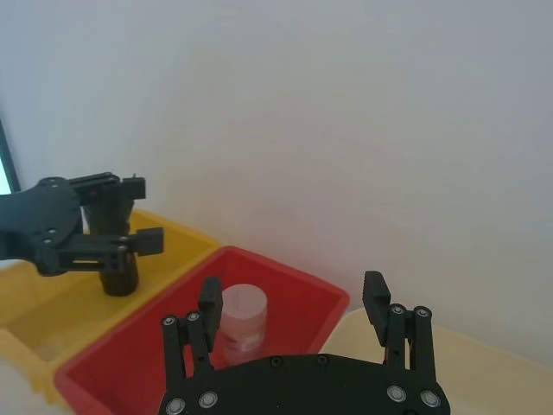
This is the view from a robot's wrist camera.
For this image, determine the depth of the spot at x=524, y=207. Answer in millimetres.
290 mm
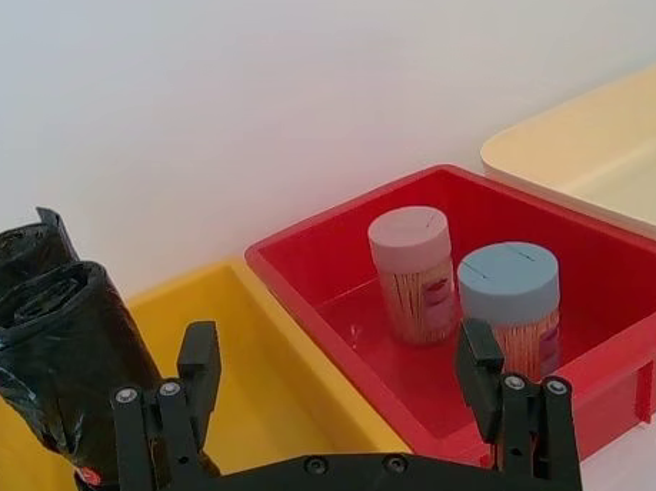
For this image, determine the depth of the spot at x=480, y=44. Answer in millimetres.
494 mm
